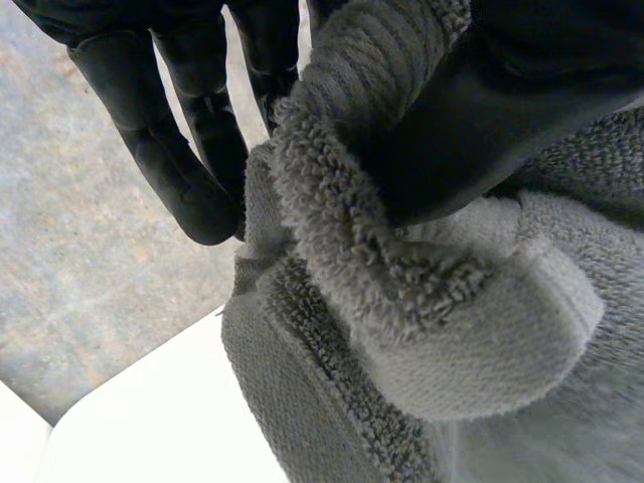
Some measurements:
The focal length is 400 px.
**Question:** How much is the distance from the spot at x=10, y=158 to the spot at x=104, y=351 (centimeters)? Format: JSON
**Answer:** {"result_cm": 30.5}

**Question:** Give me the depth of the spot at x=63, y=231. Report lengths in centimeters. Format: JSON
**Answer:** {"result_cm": 55.5}

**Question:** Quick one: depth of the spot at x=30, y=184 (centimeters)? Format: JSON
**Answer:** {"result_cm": 52.7}

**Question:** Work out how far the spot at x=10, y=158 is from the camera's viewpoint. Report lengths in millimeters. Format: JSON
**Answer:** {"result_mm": 511}

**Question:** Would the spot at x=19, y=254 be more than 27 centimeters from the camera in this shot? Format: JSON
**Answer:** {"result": true}

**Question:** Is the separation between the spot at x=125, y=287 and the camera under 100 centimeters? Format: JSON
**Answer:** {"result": true}

